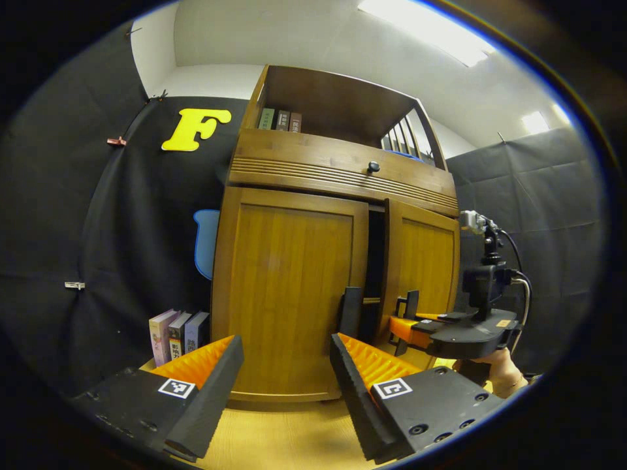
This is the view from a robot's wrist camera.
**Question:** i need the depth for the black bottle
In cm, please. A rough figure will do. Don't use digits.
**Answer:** not in the image

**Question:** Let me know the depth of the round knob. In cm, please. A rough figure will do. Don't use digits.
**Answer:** forty centimetres

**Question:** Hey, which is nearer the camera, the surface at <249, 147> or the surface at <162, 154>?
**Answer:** the surface at <249, 147>

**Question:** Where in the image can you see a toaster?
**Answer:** not in the image

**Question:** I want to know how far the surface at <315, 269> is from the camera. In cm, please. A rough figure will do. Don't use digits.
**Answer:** thirty-six centimetres

